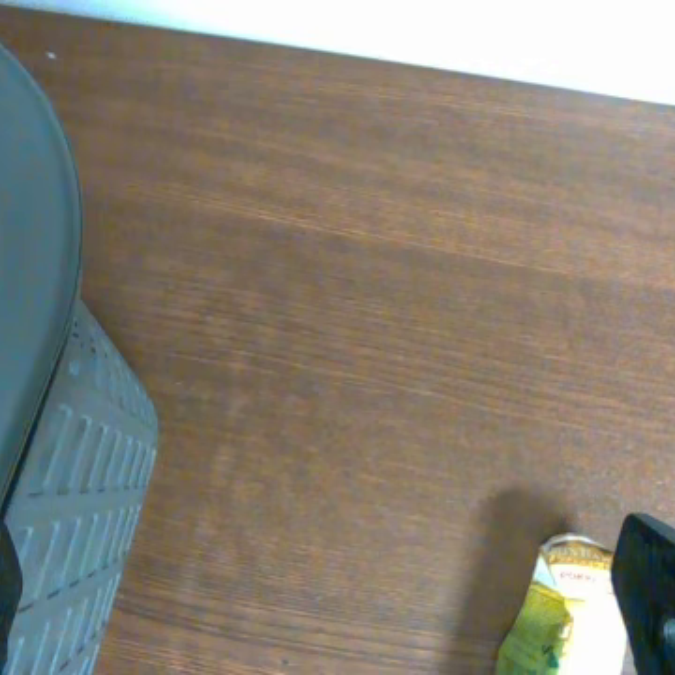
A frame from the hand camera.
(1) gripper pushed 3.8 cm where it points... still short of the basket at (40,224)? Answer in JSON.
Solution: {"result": true}
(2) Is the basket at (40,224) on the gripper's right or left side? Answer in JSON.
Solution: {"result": "left"}
